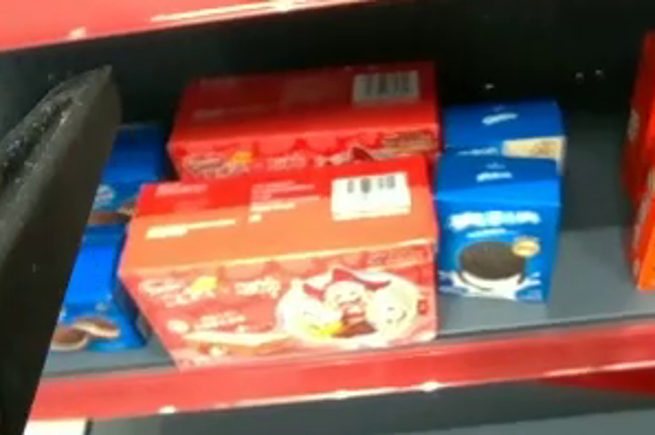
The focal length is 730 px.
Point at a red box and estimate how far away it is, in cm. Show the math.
Pixel: (275, 262)
Edge pixels: (124, 279), (434, 248)
Size in the image = sqrt((434 - 124)**2 + (279 - 248)**2) = 312 px
True size ~ 22.0 cm
Depth = focal length * true size / size in the image = 730 * 22.0 / 312 = 51.5 cm
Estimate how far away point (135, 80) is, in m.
0.74
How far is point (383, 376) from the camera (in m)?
0.61
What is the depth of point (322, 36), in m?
0.70
